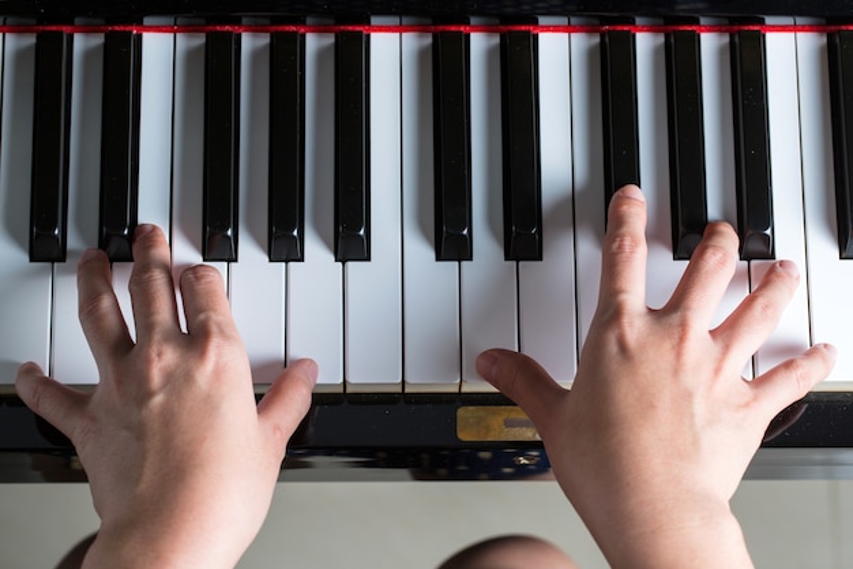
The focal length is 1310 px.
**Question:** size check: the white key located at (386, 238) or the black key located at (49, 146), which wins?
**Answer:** The white key.

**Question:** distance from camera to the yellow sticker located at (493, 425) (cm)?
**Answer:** Depth: 52.9 cm.

